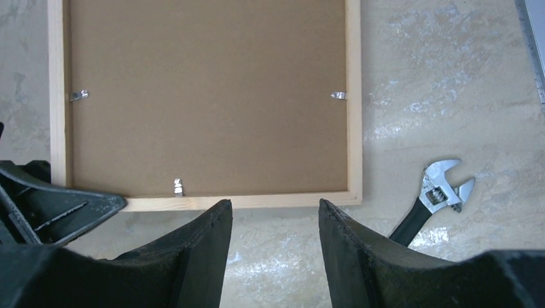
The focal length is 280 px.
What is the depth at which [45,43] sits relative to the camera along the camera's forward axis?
19.33 inches

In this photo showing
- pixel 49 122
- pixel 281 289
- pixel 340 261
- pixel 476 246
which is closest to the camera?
pixel 340 261

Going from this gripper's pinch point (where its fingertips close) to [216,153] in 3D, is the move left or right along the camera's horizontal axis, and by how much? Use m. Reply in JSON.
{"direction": "left", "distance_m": 0.068}

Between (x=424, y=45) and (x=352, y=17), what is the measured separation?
0.284ft

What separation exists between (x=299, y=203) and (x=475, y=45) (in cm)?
25.6

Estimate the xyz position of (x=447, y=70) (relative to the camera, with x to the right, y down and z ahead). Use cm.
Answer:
(18.7, -9.7, 30.4)

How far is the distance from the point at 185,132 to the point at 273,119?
4.00 inches

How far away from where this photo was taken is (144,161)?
12.44 inches

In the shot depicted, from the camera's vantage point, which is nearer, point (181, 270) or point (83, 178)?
point (181, 270)

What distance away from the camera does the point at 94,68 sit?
1.029ft

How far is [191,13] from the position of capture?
317mm

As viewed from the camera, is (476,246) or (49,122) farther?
(49,122)

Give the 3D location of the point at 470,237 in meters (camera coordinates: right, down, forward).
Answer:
(0.210, 0.086, 0.301)

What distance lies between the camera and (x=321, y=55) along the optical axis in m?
0.322

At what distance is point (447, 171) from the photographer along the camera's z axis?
0.304 m

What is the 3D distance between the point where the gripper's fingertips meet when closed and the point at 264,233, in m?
0.238

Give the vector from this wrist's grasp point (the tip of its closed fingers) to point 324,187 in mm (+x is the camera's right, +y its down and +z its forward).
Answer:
(56, 8, 176)

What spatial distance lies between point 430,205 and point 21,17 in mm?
739

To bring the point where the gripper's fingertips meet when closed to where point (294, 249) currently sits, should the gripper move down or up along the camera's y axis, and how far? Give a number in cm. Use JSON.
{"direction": "down", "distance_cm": 9.3}

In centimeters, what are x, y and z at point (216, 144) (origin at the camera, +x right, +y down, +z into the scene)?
(-7.0, -1.6, 31.9)

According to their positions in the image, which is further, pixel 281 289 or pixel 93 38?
pixel 281 289

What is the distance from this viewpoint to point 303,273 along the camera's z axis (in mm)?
358

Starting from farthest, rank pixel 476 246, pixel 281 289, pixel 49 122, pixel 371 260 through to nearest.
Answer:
pixel 49 122, pixel 281 289, pixel 476 246, pixel 371 260

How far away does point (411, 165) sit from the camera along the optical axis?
317mm

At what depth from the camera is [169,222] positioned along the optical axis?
16.46 inches

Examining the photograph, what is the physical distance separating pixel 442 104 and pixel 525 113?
77 millimetres

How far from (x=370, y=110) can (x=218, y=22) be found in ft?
0.666
